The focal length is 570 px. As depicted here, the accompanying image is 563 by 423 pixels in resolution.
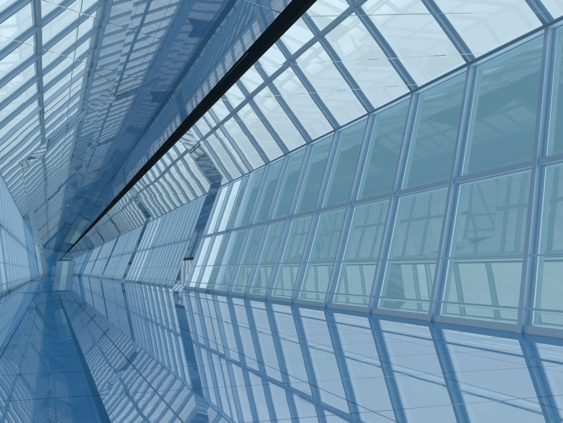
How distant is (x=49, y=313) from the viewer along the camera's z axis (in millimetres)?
11175

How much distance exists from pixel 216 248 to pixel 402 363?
18587 millimetres

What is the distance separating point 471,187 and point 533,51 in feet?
51.7

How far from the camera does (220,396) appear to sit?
3901 millimetres

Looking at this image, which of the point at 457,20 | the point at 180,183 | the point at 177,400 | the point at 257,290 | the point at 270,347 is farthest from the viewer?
the point at 257,290

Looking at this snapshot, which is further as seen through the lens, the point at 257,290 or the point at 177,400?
the point at 257,290

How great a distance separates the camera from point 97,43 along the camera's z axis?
8.51 meters

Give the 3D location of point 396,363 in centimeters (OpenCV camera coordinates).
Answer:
(96, 121, 528)

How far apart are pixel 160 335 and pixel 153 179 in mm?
13737

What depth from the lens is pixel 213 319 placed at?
9822 millimetres

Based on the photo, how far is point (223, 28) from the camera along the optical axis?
7.15 m

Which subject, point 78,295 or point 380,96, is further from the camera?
point 78,295

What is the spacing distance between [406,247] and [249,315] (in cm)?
2991

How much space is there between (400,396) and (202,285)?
1976 centimetres

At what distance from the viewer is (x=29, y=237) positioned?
21.3 meters

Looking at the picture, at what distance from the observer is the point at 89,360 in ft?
17.8

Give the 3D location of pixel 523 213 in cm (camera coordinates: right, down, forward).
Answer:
(1889, 11, 4619)

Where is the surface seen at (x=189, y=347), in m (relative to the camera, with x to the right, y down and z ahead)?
(-0.90, 1.28, 6.28)

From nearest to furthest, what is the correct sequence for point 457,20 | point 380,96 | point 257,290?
point 457,20 → point 380,96 → point 257,290

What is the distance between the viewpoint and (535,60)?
4949 centimetres

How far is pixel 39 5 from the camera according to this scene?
24.8 feet

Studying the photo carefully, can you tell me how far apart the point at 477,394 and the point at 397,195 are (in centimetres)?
818

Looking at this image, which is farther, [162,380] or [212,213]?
[212,213]
